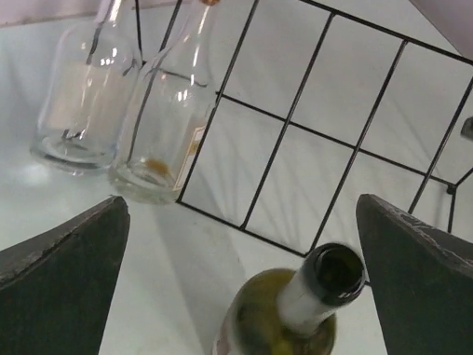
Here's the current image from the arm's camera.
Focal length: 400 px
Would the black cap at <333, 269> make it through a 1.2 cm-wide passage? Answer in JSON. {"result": false}
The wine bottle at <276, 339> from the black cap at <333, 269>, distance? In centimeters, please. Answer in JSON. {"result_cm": 8.6}
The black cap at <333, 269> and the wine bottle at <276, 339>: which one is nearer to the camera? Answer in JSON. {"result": "black cap"}
